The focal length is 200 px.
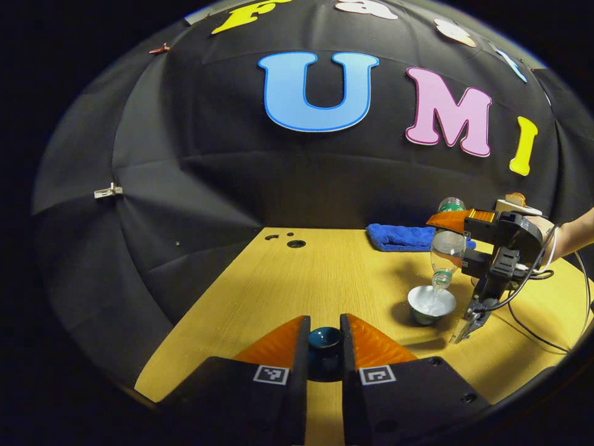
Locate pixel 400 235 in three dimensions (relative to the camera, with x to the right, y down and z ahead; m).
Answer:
(0.311, 0.043, 0.537)

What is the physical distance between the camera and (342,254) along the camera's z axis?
1.669ft

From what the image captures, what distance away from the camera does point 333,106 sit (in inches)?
17.31

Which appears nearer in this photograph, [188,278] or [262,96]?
[262,96]

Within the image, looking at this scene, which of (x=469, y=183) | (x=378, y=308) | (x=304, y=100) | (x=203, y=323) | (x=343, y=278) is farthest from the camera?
(x=469, y=183)

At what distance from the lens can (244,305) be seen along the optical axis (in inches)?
12.37

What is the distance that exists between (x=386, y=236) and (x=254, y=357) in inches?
20.56

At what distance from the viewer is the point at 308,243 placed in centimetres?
58.4

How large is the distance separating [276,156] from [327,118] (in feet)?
0.621

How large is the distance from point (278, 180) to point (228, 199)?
0.182 m

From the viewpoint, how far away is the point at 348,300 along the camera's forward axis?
1.041 ft

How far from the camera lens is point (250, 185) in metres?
0.599

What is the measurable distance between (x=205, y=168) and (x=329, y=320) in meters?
0.585

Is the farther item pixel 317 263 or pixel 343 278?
pixel 317 263

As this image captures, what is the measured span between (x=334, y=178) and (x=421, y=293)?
426mm

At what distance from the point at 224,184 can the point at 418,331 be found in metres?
0.651

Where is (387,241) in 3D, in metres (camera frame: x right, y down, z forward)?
(0.253, 0.060, 0.511)

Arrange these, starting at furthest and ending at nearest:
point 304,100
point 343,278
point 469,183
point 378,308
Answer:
point 469,183 > point 304,100 > point 343,278 > point 378,308

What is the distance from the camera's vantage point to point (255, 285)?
1.231 feet

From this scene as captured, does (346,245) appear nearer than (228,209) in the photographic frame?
Yes

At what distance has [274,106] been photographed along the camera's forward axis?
453 millimetres

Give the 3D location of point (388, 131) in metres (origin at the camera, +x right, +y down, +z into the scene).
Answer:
(0.247, -0.296, 0.459)

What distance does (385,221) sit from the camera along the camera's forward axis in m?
0.621
